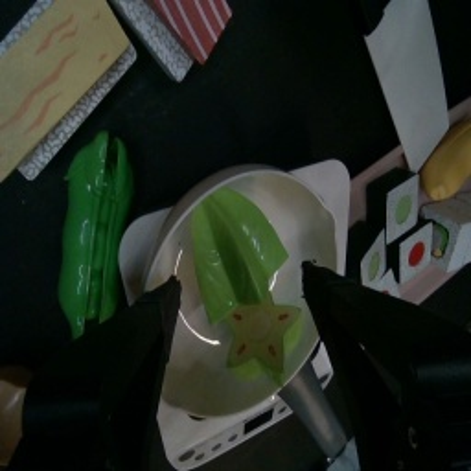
Can you estimate how far the starfruit located at (x=238, y=276) is from the green pepper located at (x=92, y=225)? In millimeters, please. Digits only.
79

Let's figure out how wide the green pepper is. In millimeters, please. Digits only.
28

Distance of the green pepper from the lens? In millimeters, please. Digits only.
150

how far away is the starfruit from the camera in this shot
In millimeters, please. Digits only.
139

